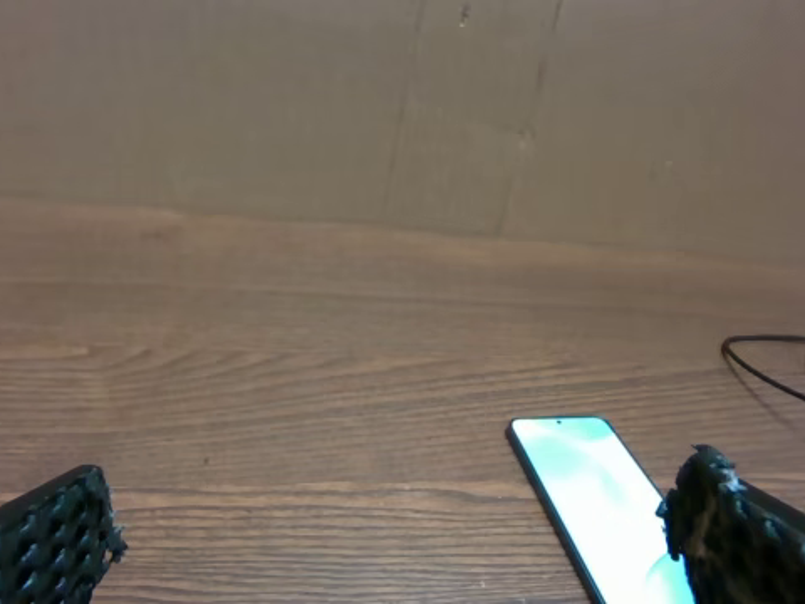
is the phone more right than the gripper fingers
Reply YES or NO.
YES
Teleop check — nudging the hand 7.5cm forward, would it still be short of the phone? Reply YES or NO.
YES
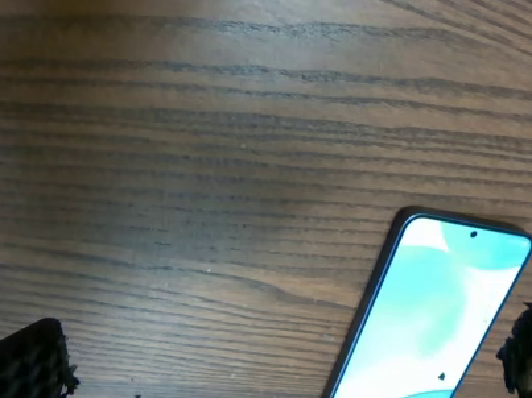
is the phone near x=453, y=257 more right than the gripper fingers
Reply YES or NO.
YES
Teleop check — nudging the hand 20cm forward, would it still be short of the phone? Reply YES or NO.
NO
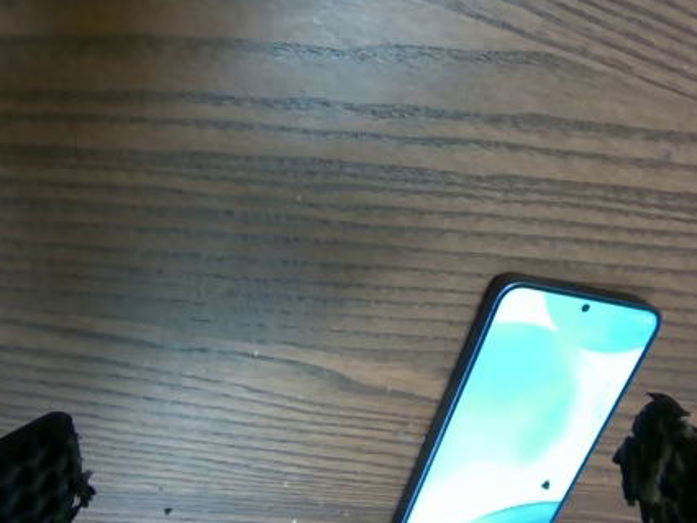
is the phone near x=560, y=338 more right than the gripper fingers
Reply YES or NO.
YES
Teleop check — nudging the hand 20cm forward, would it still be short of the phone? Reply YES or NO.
NO
